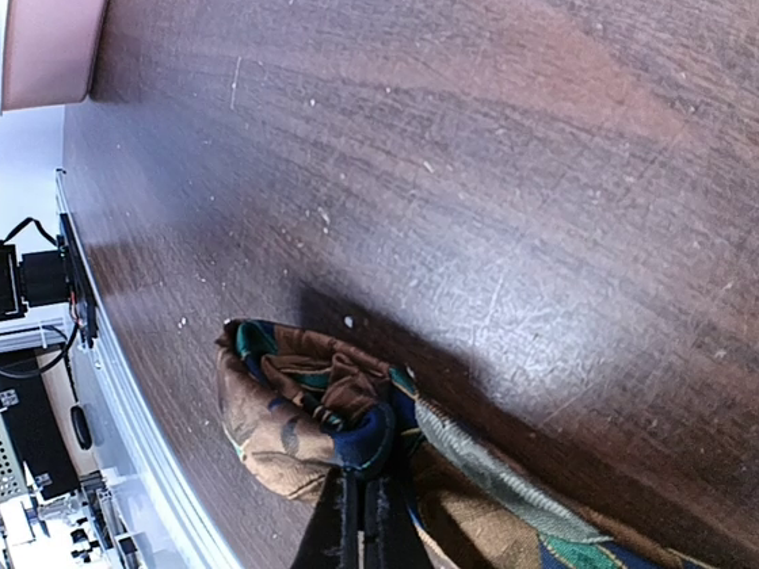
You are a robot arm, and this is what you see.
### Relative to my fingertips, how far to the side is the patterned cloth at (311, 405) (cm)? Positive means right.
-1.1

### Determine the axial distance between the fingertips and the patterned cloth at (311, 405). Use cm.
0.9

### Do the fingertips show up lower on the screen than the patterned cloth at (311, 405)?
yes

